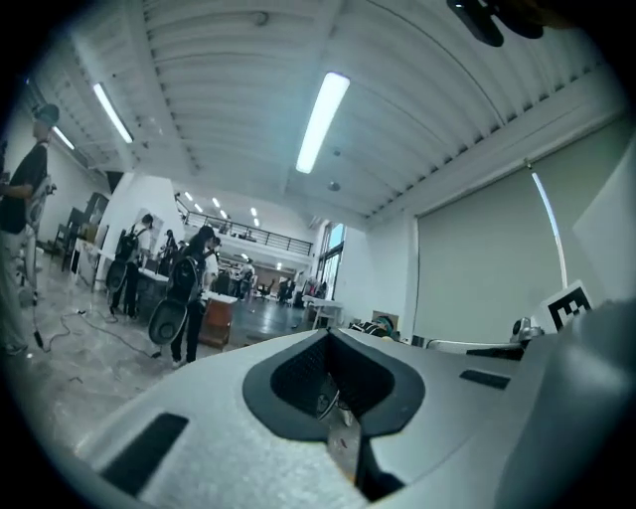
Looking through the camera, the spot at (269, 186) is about 8.4 feet away.
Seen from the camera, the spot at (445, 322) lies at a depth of 4.6 feet.
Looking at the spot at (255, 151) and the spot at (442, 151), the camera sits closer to the spot at (442, 151).
